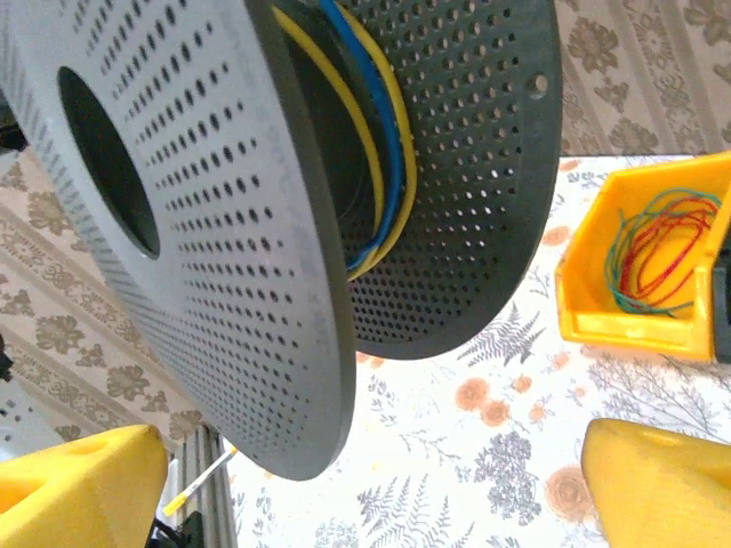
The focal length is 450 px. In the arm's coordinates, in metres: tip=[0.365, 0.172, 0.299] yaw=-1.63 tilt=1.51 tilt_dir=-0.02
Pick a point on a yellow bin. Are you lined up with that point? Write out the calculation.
Yellow bin: pixel (589, 314)
Going straight down, the gripper lands at: (374, 443)
Gap right in the image ≈ 0.074 m
Gap up in the image ≈ 0.260 m
Image right, in the arm's axes = (cos(yaw), sin(yaw)) = (cos(-1.63), sin(-1.63)) = (-0.059, -0.998)
Image up, in the arm's axes = (-sin(yaw), cos(yaw)) = (0.998, -0.059)
Move = gap right × image right + gap up × image up = 0.074 × (-0.059, -0.998) + 0.260 × (0.998, -0.059) = (0.255, -0.089) m
Goal = tip + move = (0.365, 0.172) + (0.255, -0.089) = (0.620, 0.083) m
Distance to move = √(0.255² + (-0.089)²) = 0.270 m
Lined up (within 0.02 m)? 0.270 ≥ 0.02, so no
